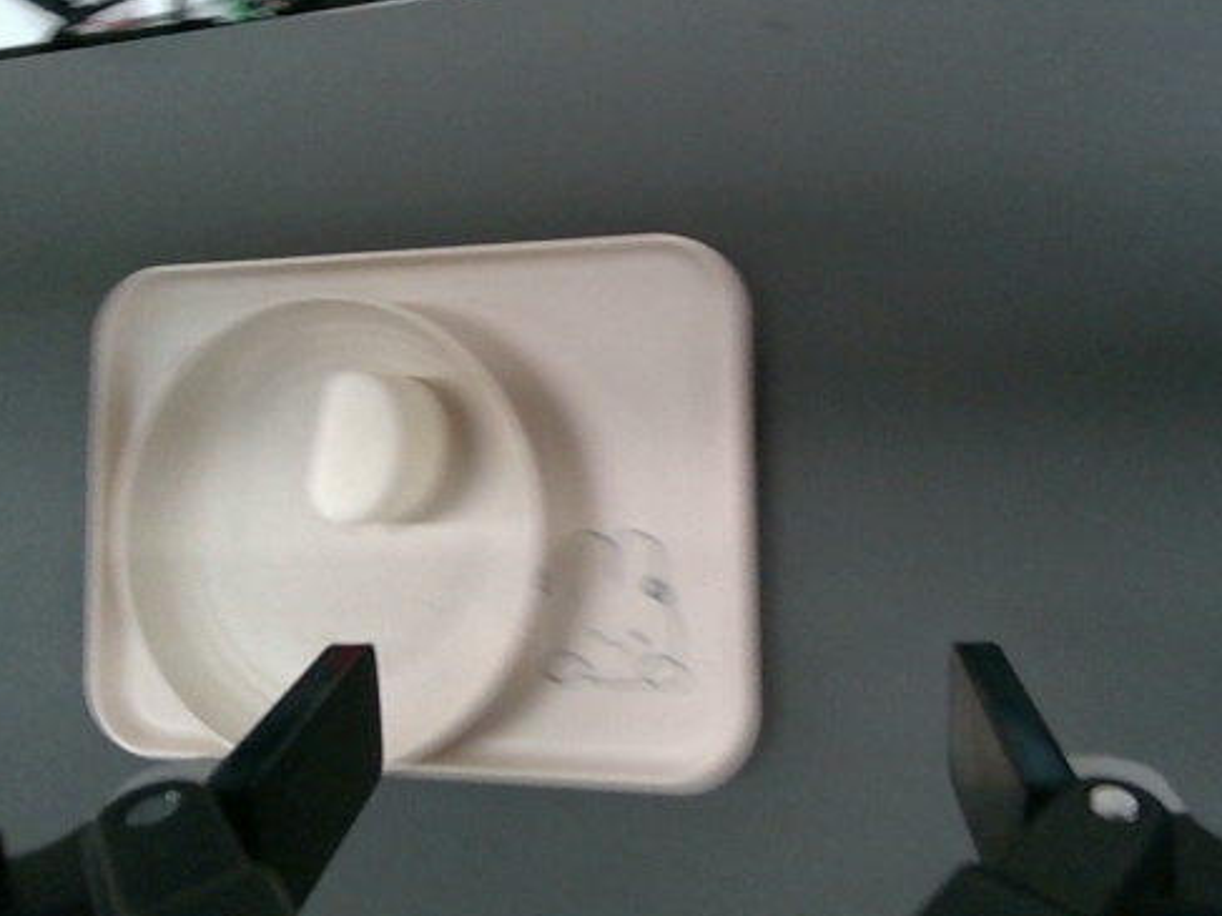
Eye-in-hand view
1. Measured side to side, is the tray larger than 540mm?
Nope.
2. What is the true 3D distance from the bun near column 377, row 445 to the plate near column 227, row 583? Tell me briefly.
~98mm
